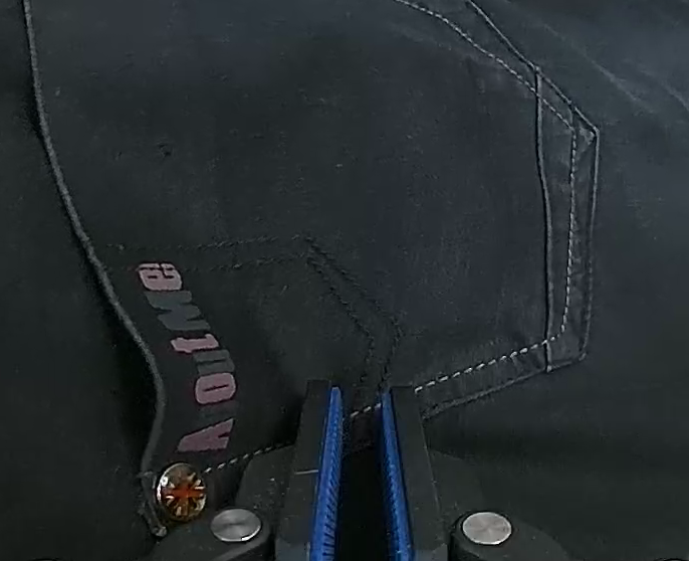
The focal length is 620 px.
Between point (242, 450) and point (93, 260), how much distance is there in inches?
1.88

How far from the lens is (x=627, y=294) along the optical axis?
18.3 centimetres

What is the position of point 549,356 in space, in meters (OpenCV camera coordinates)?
(0.058, 0.022, 0.167)

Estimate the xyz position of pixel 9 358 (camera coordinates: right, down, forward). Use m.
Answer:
(-0.063, 0.015, 0.104)

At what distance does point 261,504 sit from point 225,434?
1.01 inches

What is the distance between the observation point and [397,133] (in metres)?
0.16

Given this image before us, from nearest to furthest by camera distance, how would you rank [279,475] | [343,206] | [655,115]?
[279,475], [343,206], [655,115]

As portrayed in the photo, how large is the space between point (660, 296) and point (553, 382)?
2.23 inches

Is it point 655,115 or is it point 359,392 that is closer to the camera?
point 359,392

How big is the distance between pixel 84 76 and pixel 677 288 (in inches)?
7.53

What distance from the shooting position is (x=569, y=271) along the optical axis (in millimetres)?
178

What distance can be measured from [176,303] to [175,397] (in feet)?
0.06

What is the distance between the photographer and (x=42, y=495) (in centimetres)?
10.2

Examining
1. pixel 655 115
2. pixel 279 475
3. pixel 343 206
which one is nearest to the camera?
pixel 279 475

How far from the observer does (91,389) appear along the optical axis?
11.1cm

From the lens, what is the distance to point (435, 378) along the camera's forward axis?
5.79 inches

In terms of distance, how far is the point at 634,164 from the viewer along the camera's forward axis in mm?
198

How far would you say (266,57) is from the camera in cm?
14.8

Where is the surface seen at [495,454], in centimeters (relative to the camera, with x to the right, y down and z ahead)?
(3.8, 4.5, 15.0)

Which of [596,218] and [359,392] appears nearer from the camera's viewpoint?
[359,392]

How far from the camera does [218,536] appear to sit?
0.274ft

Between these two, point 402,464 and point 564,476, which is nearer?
point 402,464

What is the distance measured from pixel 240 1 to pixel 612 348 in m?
0.15
